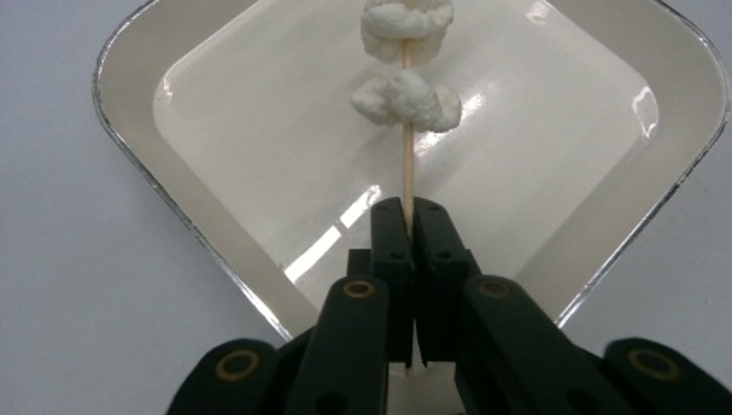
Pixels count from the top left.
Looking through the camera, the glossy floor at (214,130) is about 124 mm away.
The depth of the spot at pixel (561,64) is 131 mm.
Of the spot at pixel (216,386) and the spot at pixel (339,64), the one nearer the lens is the spot at pixel (216,386).
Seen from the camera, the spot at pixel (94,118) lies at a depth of 127 mm.
